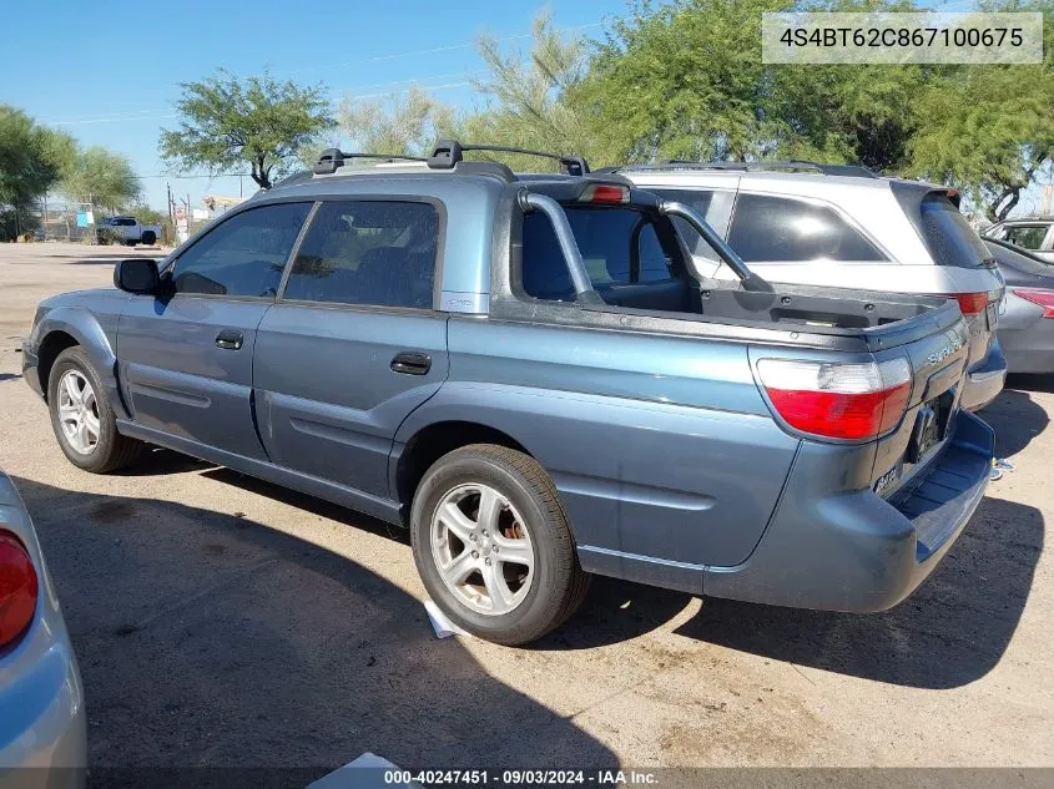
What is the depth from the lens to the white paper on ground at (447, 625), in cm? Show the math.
Edges: (428, 599), (471, 637)
Actual size parallel to the image plane ≈ 23.3 cm
Apparent size = √((471 − 428)² + (637 − 599)²) = 57 px
Focal length ≈ 900 px
Depth = focal length × actual size ÷ apparent size = 900 × 23.3 ÷ 57 = 367.9 cm
